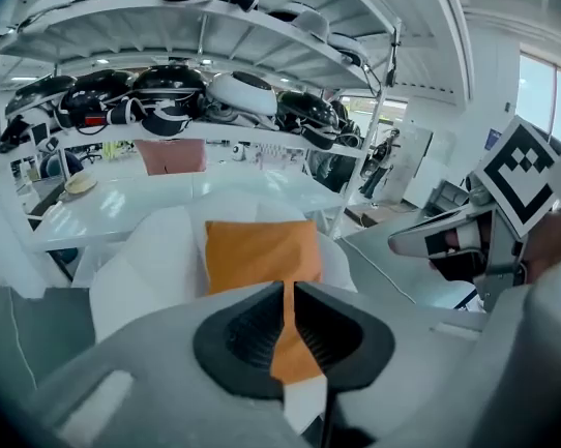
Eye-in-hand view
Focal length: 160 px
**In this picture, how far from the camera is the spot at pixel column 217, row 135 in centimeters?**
45.4

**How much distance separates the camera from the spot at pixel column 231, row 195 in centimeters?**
54.5

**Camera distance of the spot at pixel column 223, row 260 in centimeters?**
43.2

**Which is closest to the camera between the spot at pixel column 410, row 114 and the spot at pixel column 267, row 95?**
spot at pixel column 267, row 95

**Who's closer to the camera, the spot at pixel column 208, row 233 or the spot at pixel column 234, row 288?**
spot at pixel column 234, row 288

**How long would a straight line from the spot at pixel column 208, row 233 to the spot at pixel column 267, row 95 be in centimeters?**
54.4

